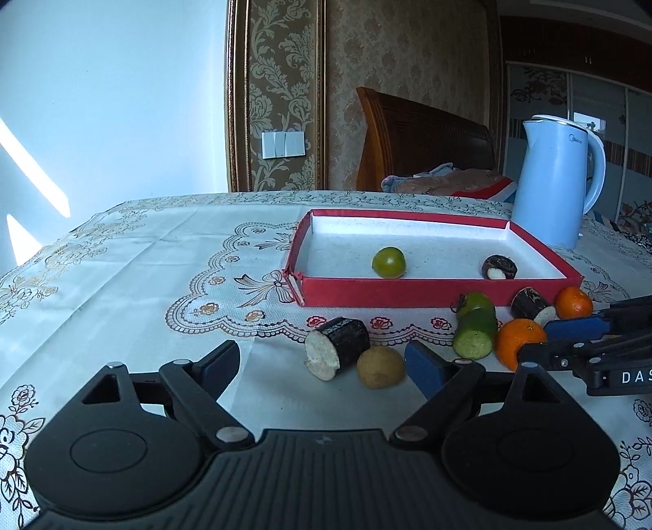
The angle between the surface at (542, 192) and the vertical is 9 degrees.
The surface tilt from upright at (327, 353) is 13 degrees.
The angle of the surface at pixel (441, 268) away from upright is 88 degrees.
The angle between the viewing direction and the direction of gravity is 64 degrees.
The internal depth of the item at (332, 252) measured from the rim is 32 mm.
